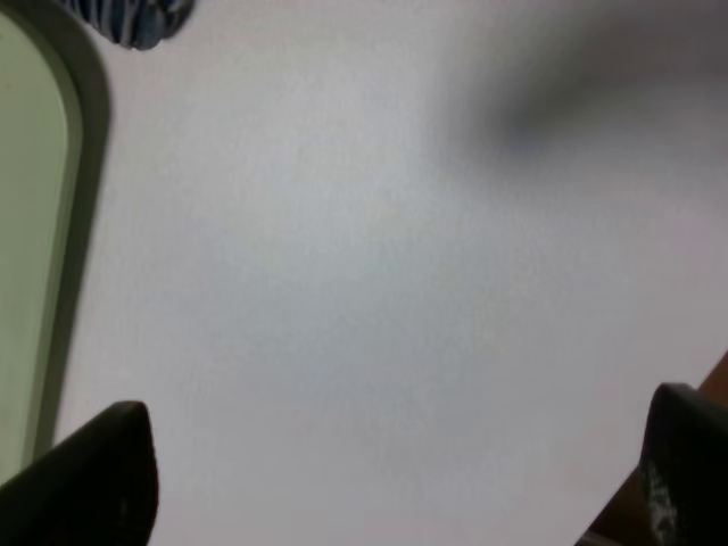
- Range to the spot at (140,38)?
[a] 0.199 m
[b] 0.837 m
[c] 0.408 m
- a
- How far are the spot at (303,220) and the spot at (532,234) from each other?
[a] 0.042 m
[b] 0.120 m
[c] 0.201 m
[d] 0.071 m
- d
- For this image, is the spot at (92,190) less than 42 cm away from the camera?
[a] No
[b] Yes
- b
